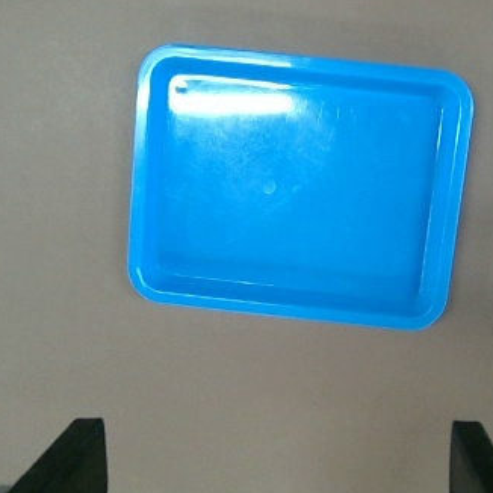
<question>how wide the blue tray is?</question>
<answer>33.0 cm.</answer>
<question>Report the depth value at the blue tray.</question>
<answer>61.5 cm.</answer>
